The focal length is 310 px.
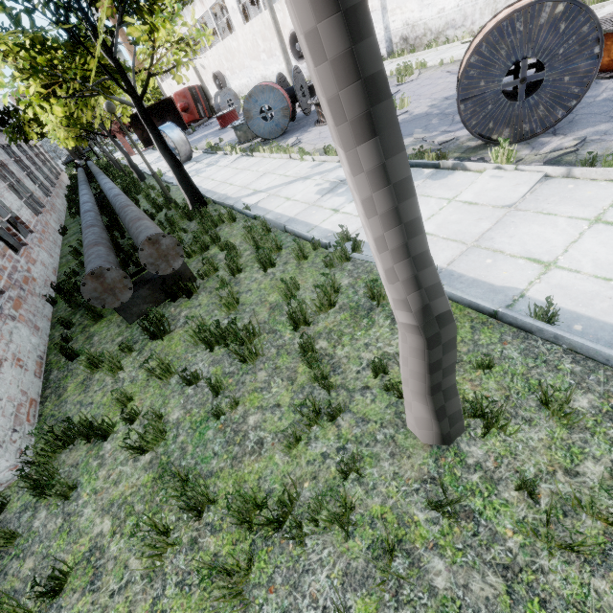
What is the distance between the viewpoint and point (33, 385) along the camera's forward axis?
17.6 ft

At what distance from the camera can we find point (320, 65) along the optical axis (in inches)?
41.2

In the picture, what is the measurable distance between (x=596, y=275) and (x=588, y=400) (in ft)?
5.27

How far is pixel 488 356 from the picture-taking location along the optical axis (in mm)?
3076

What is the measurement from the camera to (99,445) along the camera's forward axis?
4.02 metres

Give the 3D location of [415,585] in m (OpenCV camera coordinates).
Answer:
(0.72, 1.85, 2.03)

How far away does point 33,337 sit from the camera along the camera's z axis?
21.0 feet

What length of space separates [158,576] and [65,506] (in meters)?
1.74

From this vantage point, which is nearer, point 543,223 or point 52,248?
point 543,223

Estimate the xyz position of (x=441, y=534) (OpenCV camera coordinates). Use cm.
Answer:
(98, 166, 223)

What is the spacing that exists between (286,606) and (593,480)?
2.37m

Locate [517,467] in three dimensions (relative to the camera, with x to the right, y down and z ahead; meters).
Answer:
(1.62, 1.24, 2.36)

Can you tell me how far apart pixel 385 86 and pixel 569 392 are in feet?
9.49

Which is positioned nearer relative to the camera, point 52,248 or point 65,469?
point 65,469

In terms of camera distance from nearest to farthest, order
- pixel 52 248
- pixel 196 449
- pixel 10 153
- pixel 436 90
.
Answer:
pixel 196 449 < pixel 436 90 < pixel 52 248 < pixel 10 153

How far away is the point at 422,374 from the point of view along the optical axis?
2217 millimetres

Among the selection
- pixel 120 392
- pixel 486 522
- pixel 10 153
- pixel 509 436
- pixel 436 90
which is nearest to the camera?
pixel 486 522

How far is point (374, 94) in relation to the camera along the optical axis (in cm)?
111

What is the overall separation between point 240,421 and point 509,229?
14.5 ft

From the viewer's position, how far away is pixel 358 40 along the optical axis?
1.02 metres

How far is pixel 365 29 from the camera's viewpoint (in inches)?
39.6

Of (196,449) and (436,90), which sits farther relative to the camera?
(436,90)

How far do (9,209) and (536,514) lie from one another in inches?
612
